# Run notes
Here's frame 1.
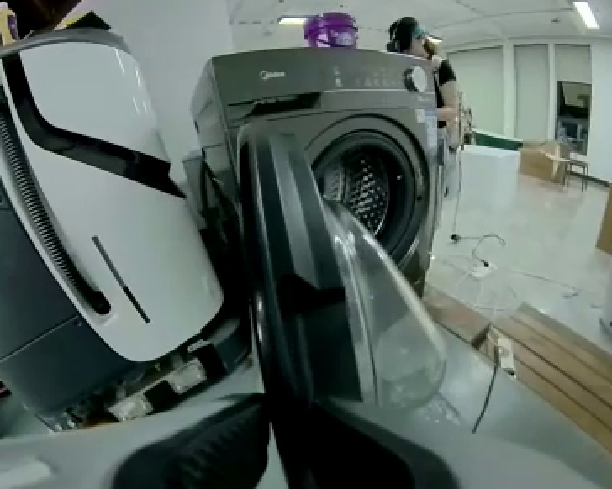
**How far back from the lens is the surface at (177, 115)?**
1.45 m

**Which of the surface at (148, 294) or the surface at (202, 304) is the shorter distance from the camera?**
the surface at (148, 294)

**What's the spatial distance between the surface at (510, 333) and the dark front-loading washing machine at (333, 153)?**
1.02 m

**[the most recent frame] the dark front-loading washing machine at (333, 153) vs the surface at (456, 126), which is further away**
the surface at (456, 126)

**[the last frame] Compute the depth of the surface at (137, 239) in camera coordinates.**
0.50 m

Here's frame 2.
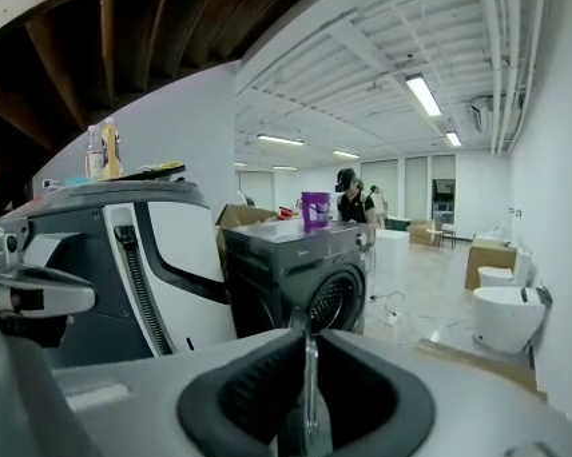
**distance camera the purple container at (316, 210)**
1.02 m

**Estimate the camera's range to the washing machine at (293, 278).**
0.69 m

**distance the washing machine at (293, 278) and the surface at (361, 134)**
4.57 m

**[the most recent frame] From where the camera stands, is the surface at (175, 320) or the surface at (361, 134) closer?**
the surface at (175, 320)

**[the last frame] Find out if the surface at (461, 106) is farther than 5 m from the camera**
nope

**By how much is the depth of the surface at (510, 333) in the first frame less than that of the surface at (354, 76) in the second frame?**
1.27 m

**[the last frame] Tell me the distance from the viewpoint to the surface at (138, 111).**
1.34 m

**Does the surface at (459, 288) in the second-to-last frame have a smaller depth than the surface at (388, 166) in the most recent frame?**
yep

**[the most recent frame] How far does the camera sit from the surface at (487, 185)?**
3.32 m

